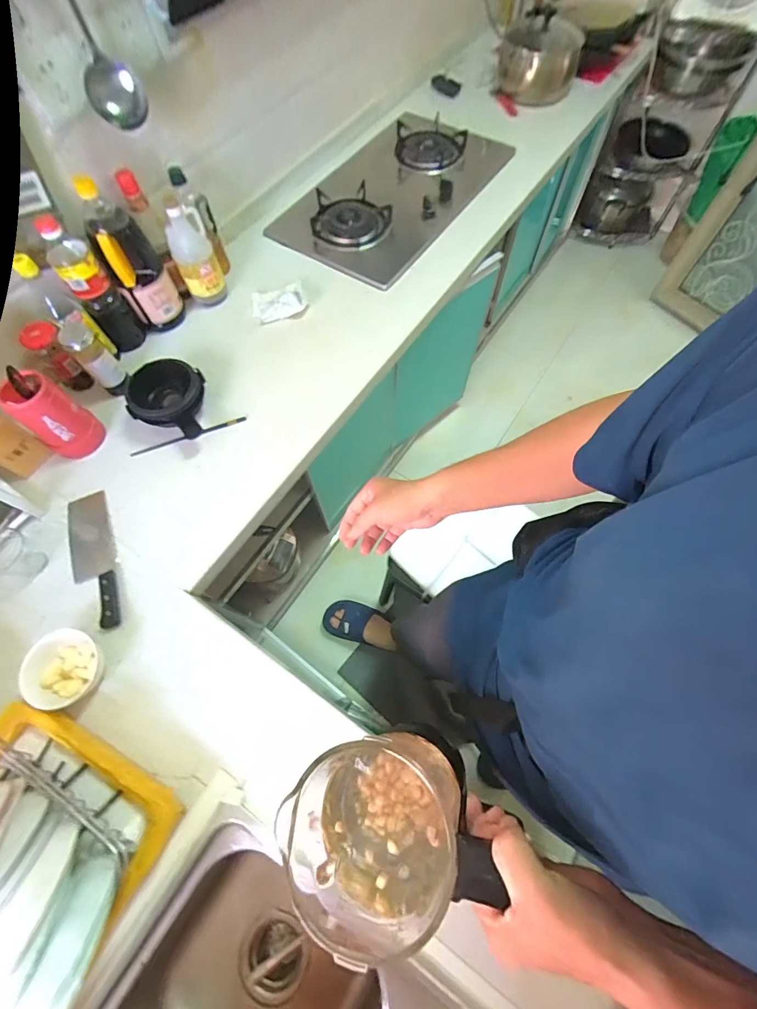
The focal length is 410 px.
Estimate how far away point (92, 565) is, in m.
0.718
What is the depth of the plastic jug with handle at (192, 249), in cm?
89.9
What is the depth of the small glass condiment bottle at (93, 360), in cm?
82.0
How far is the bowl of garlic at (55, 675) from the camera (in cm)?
63.8
